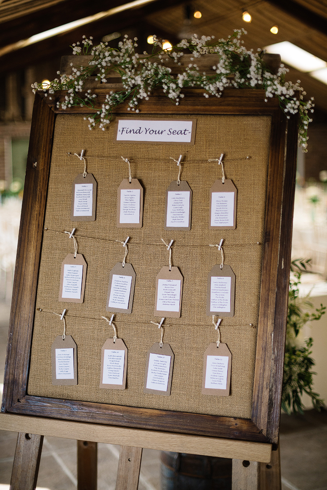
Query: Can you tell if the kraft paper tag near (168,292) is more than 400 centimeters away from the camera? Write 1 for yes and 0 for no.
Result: 0
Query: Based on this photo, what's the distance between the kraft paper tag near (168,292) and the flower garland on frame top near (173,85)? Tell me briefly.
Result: ~51 centimeters
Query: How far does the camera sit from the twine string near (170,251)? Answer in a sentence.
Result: I'd say 169 centimeters.
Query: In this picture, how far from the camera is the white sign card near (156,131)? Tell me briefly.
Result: 173 centimeters.
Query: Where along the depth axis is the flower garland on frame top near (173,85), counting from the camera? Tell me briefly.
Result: Maybe 169 centimeters.
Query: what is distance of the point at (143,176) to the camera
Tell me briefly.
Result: About 173 centimeters.
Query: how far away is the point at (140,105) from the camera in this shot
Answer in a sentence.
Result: The point at (140,105) sits about 175 centimeters away.
